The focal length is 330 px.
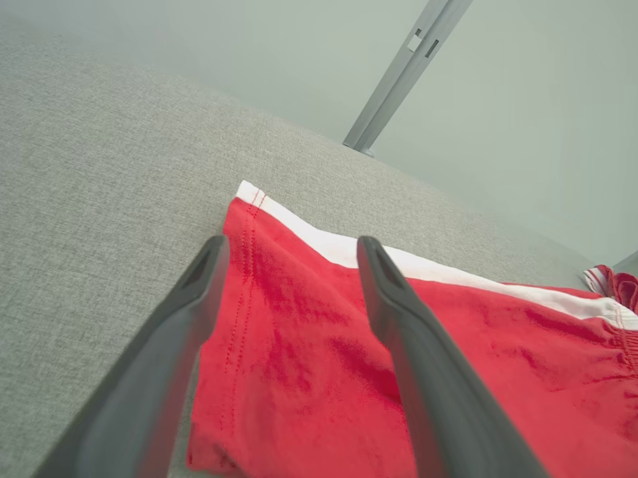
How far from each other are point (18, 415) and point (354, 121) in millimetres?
735

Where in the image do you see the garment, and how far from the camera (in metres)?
(519, 365), 0.236 metres

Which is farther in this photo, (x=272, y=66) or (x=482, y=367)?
(x=272, y=66)

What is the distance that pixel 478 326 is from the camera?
9.42 inches

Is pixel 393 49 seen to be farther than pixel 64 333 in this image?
Yes

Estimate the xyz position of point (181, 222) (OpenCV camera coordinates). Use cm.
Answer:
(-8.7, -1.1, 19.5)

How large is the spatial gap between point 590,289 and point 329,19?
60.2cm

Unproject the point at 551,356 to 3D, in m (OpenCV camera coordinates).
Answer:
(0.164, 0.083, 0.244)

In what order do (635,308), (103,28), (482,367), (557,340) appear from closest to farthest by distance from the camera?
1. (482,367)
2. (557,340)
3. (635,308)
4. (103,28)

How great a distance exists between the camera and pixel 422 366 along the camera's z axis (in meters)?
0.070

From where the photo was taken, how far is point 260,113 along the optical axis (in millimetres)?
361

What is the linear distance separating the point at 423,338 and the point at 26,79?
320mm

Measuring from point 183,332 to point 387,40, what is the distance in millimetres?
705

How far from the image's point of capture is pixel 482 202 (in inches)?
36.33

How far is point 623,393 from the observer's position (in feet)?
0.817

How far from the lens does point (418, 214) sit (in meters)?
0.360

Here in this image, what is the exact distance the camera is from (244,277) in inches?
7.18

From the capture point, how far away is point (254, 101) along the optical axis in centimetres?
68.1
